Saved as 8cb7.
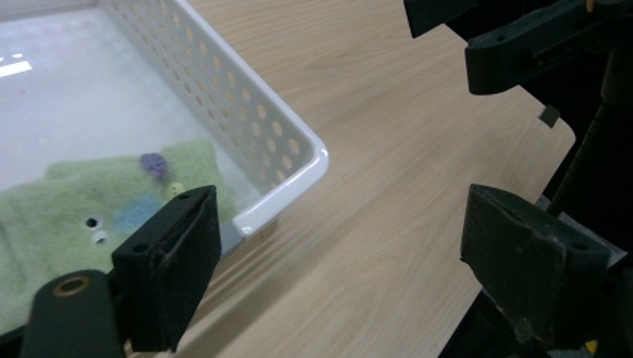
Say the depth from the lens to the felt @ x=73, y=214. Around 15.2 centimetres
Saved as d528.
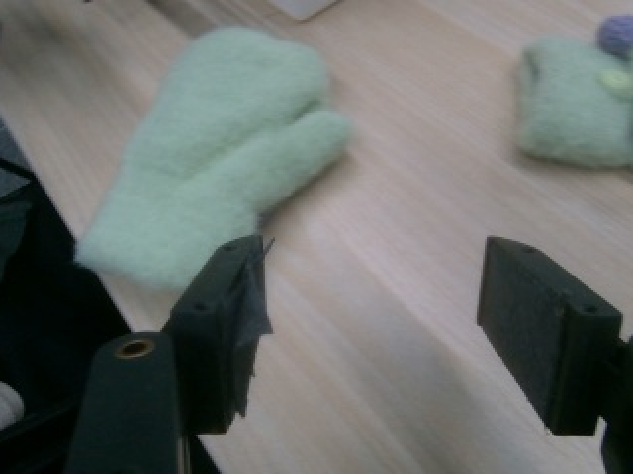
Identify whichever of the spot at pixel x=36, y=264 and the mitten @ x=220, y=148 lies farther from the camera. The spot at pixel x=36, y=264
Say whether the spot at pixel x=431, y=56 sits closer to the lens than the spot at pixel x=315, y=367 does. No
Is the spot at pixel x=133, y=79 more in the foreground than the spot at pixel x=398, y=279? No
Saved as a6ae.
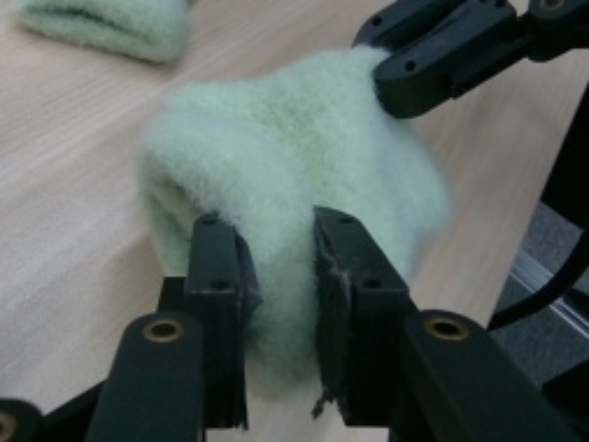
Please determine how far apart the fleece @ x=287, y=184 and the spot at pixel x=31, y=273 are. Around 7.5 centimetres
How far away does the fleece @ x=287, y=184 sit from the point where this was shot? Around 9.9 centimetres
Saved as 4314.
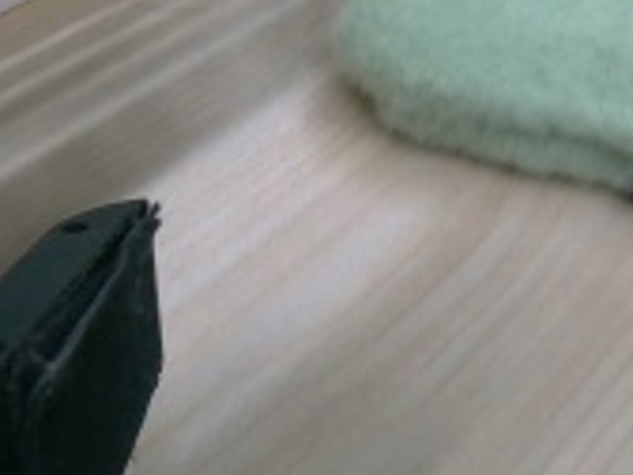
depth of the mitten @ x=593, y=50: Around 14.6 centimetres
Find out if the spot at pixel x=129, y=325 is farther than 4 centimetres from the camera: Yes
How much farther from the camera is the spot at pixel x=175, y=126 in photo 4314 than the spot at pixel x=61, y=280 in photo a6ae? 2.2 centimetres
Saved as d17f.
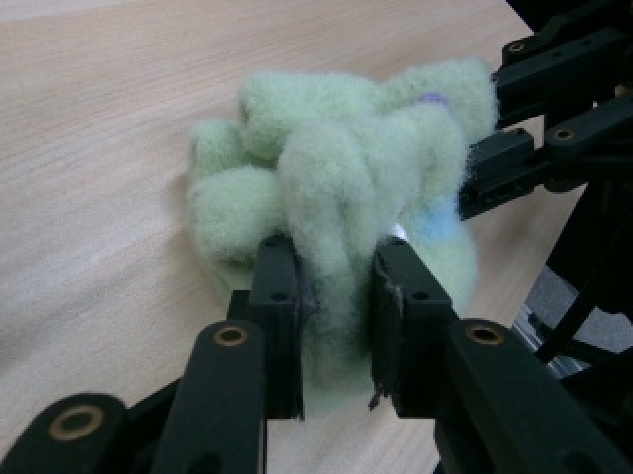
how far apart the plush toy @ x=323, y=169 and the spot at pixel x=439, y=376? Around 4.4 centimetres
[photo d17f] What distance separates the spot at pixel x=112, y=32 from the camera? Around 14.4 centimetres
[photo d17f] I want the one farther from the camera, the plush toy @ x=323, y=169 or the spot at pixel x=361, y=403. The spot at pixel x=361, y=403
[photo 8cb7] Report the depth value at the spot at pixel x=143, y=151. Around 23.3 centimetres
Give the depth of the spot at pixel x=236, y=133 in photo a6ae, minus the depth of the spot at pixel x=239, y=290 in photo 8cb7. -10.2 centimetres
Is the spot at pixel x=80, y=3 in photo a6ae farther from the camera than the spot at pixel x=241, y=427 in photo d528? Yes
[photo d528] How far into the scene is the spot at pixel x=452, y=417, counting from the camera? Around 12.0 centimetres
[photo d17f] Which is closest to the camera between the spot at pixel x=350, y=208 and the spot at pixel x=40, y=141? The spot at pixel x=350, y=208
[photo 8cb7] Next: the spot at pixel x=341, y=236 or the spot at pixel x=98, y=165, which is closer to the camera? The spot at pixel x=98, y=165
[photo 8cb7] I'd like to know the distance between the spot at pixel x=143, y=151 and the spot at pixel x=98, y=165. Around 5.6 centimetres
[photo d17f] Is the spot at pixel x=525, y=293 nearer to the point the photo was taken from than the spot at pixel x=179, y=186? No
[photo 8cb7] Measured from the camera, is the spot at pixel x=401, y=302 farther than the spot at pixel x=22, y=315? Yes
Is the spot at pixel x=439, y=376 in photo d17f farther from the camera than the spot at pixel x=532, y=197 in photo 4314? No
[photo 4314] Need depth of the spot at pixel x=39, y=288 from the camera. Around 7.8 centimetres
